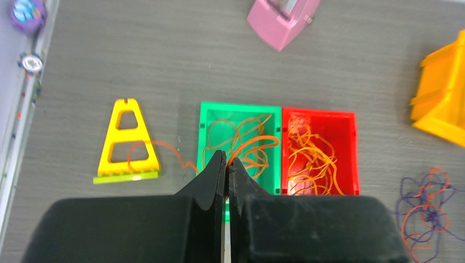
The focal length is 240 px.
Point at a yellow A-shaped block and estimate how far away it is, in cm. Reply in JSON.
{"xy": [113, 172], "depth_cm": 37.1}
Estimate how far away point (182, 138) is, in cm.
41.0
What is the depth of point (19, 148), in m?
0.384
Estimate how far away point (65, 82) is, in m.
0.402
